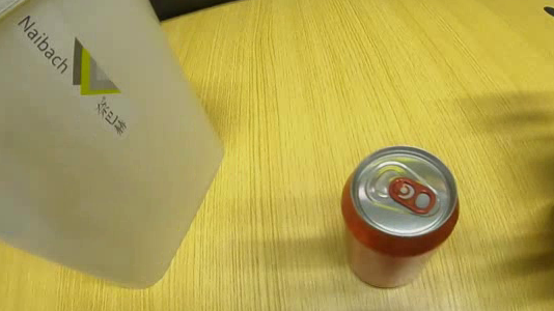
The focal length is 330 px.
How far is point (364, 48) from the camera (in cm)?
36.5
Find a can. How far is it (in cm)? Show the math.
Pixel: (397, 198)
Endpoints: (345, 223), (457, 208)
Size in the image = √((457 − 345)² + (223 − 208)²) = 113 px
Real size ≈ 5.3 cm
Distance from the camera = focal length × real size / size in the image = 330 × 5.3 / 113 = 15.5 cm
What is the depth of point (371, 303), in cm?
22.9
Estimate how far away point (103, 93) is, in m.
0.155
